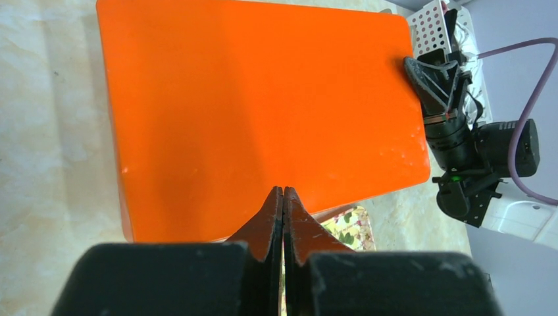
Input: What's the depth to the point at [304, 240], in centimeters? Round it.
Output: 8 centimeters
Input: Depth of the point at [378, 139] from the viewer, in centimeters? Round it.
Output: 30 centimeters
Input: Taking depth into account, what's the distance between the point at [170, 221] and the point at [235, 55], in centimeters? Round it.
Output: 14 centimeters
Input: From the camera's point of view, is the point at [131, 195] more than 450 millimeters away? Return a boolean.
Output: False
